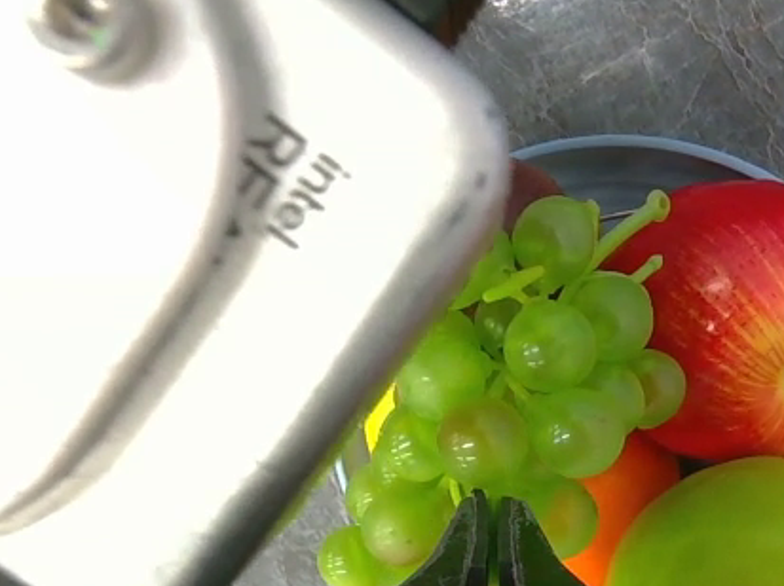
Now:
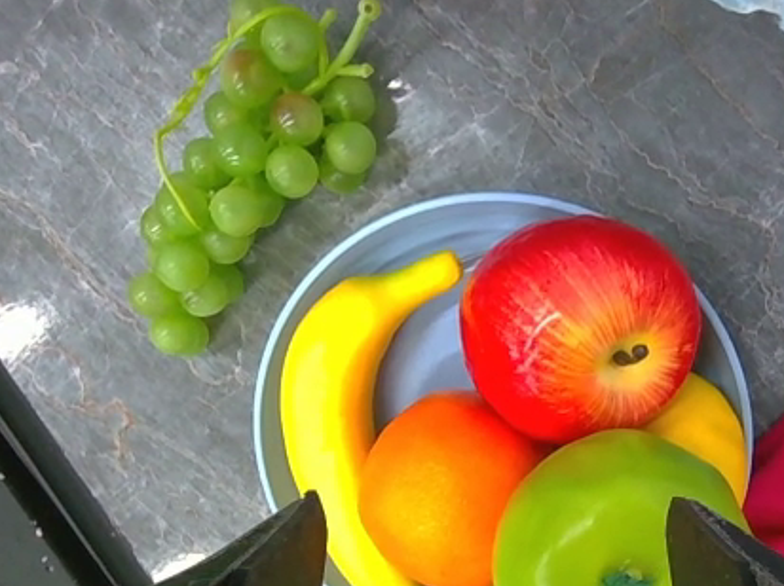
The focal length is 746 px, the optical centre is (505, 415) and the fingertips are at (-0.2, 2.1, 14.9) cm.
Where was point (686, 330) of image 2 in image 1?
out of view
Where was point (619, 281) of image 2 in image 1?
out of view
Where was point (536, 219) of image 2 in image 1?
[704, 177]
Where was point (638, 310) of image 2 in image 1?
out of view
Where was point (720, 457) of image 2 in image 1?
out of view
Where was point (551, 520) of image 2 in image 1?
[695, 565]
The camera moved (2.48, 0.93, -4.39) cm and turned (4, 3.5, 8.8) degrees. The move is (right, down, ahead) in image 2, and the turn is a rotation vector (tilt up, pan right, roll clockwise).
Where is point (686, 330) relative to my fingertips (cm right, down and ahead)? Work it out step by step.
Match in image 1: out of view, so can't triangulate
Depth ≈ 24.3 cm
Right of the camera = (x − centre x) × depth ÷ focal length = (686 − 505) × 24.3 ÷ 746 = 5.9 cm
Down from the camera = (y − centre y) × depth ÷ focal length = (330 − 415) × 24.3 ÷ 746 = -2.8 cm
Offset = (right, down, depth) − fingertips = (5.9, -2.8, 24.3) − (-0.2, 2.1, 14.9) = (6.1, -4.9, 9.4) cm
Between the fingers? no
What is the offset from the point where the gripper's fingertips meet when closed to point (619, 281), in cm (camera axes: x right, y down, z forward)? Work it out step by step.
Match in image 1: out of view, so can't triangulate
Depth ≈ 22.4 cm
Right of the camera = (x − centre x) × depth ÷ focal length = (619 − 505) × 22.4 ÷ 746 = 3.4 cm
Down from the camera = (y − centre y) × depth ÷ focal length = (281 − 415) × 22.4 ÷ 746 = -4.0 cm
Offset = (right, down, depth) − fingertips = (3.4, -4.0, 22.4) − (-0.2, 2.1, 14.9) = (3.6, -6.1, 7.5) cm
Between the fingers? no
